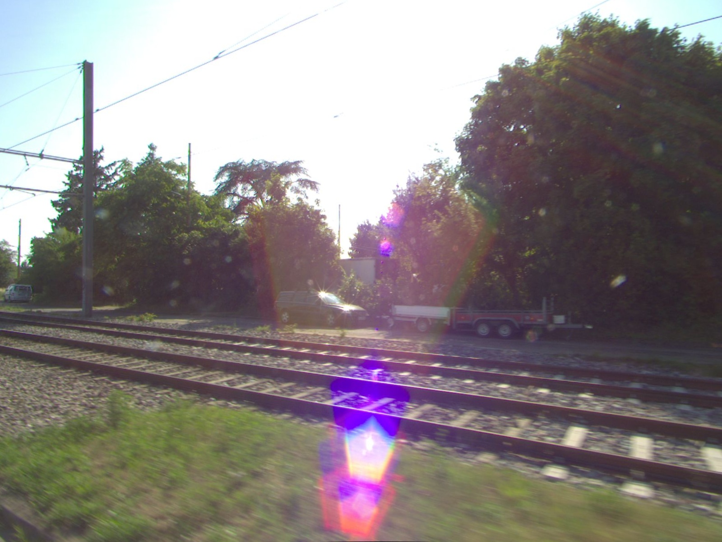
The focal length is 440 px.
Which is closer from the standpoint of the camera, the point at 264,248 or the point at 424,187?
the point at 424,187

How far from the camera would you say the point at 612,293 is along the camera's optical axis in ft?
47.4

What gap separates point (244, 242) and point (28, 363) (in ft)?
65.6

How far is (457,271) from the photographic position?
19297 mm

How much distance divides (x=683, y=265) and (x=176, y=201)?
28.7m

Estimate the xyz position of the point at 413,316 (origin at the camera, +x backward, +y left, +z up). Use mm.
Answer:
(-16330, -1937, -1612)

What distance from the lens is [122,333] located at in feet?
49.8

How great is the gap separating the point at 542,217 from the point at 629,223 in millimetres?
3613

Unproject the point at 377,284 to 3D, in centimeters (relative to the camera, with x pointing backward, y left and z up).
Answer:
(-2025, -79, -60)

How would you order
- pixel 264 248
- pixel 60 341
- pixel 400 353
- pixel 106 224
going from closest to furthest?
pixel 400 353, pixel 60 341, pixel 264 248, pixel 106 224

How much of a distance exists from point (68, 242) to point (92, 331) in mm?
32412

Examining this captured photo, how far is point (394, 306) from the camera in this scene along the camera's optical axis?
17419mm

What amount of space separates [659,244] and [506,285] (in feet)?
17.5

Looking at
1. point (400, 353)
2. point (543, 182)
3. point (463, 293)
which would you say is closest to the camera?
point (400, 353)

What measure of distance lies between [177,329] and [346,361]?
28.5 feet

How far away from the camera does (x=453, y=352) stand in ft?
35.5

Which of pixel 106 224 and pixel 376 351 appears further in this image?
pixel 106 224

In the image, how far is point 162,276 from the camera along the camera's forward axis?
29.5 meters

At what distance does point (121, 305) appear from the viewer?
1341 inches

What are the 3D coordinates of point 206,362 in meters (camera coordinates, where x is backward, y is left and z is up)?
(-9.31, 3.20, -1.83)

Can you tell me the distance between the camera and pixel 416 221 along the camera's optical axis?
2261 cm

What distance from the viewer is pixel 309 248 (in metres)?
25.1

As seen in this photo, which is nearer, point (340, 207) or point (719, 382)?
point (719, 382)
